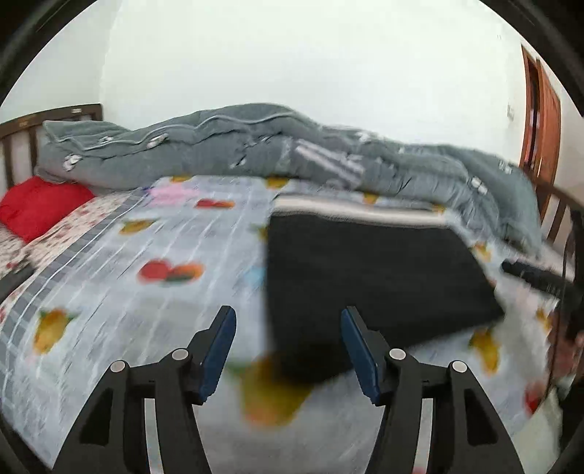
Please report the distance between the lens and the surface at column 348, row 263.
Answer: About 244mm
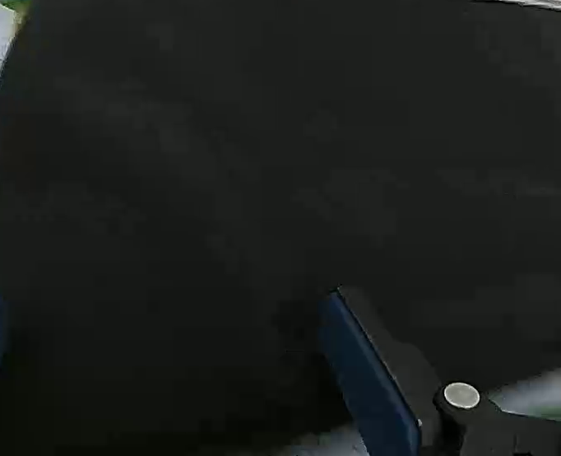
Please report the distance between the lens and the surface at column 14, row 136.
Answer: About 160mm
